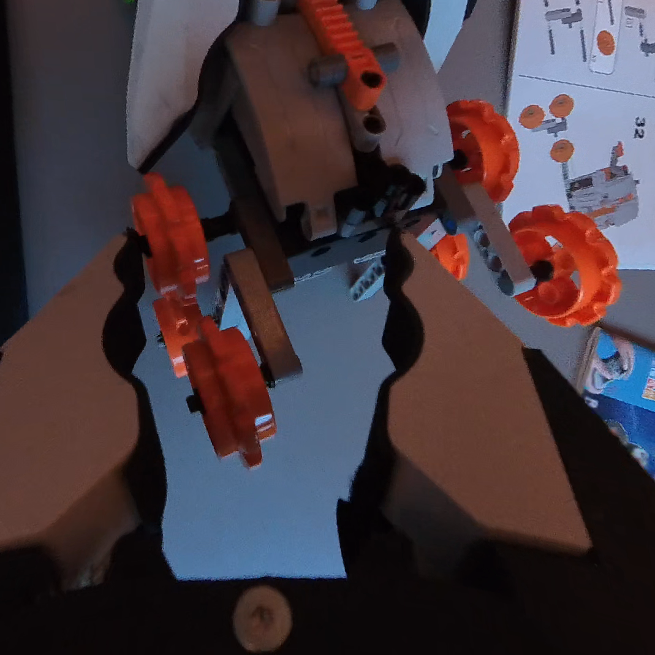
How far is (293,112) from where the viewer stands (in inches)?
4.86

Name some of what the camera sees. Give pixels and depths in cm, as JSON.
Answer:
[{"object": "wheels", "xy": [230, 400], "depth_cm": 11.1}, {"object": "open instruction booklet", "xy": [606, 5], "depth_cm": 27.5}, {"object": "model", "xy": [293, 107], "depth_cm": 12.3}]

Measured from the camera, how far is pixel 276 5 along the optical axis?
4.76 inches

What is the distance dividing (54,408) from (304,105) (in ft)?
0.31

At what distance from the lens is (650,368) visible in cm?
32.7

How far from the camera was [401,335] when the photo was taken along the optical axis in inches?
4.14

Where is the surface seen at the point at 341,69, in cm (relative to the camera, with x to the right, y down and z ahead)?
(0.3, -6.7, 12.1)

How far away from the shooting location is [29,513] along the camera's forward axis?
0.06 metres

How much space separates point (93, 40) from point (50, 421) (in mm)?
178

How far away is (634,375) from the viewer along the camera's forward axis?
32.4 cm

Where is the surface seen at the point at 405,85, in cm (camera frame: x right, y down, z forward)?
(2.2, -6.9, 13.6)

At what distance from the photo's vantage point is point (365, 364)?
0.839 feet

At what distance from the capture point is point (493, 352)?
9.5 cm

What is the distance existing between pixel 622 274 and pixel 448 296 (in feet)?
0.85
